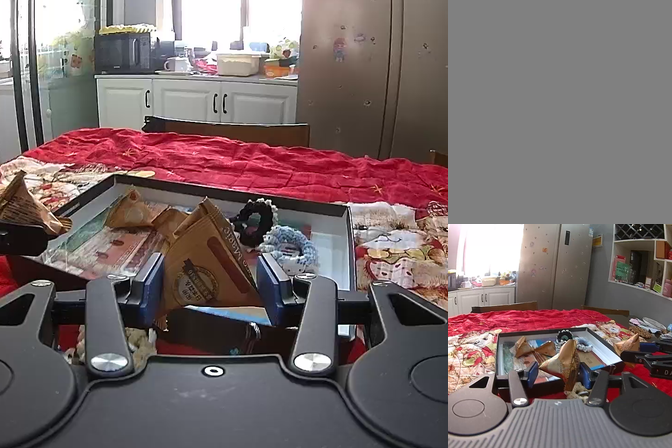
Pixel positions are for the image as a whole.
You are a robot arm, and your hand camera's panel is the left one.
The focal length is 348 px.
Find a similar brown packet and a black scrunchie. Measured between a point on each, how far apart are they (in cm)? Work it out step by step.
Similar brown packet: pixel (209, 256), depth ≈ 12.9 cm
Black scrunchie: pixel (254, 218), depth ≈ 41.0 cm
Difference in the image plane ≈ 5.5 cm
Depth difference = 41.0 − 12.9 = 28.1 cm
Straight-line distance = √(difference in the image plane² + depth difference²) = √(5.5² + 28.1²) = 28.6 cm
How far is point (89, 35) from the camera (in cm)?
224.4
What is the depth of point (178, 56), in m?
2.18
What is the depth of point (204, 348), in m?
0.24
